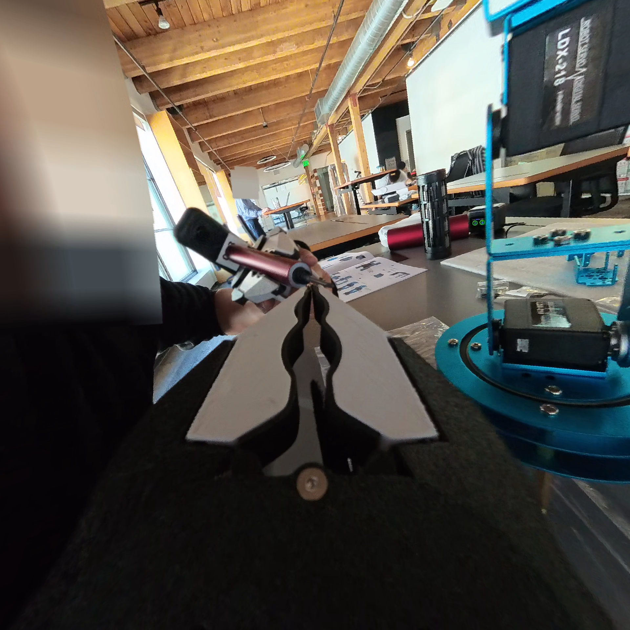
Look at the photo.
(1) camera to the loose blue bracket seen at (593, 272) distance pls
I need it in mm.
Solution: That's 353 mm.
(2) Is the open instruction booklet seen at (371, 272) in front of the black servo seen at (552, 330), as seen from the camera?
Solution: No
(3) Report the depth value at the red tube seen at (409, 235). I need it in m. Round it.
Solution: Around 0.73 m.
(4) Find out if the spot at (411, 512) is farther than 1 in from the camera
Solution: Yes
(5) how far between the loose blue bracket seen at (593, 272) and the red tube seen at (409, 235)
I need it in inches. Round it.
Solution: 17 in
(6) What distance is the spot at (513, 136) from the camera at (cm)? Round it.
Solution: Estimated at 11 cm.
